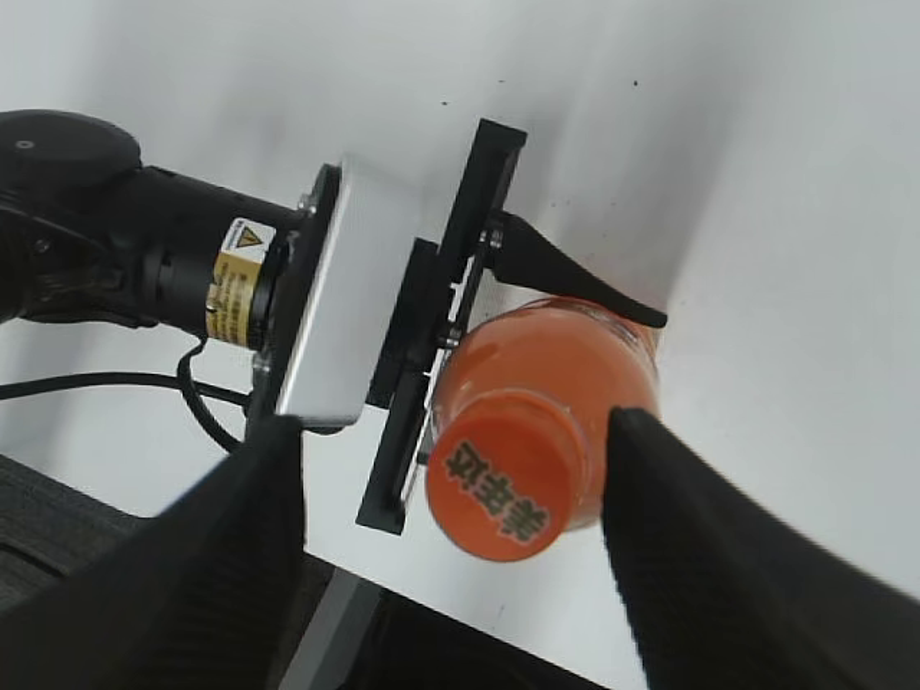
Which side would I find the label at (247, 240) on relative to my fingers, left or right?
Left.
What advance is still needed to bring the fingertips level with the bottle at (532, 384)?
4 cm.
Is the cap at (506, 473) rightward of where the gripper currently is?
Yep.
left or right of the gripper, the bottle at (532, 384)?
Right.
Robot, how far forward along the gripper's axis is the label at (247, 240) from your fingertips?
15 cm.
